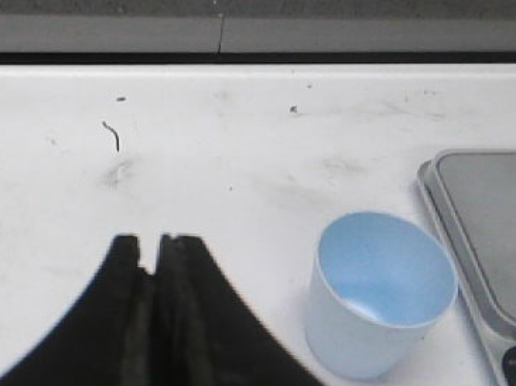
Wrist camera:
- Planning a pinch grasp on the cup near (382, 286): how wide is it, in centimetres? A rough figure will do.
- Around 10 cm
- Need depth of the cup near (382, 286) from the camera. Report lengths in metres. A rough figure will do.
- Around 0.44 m
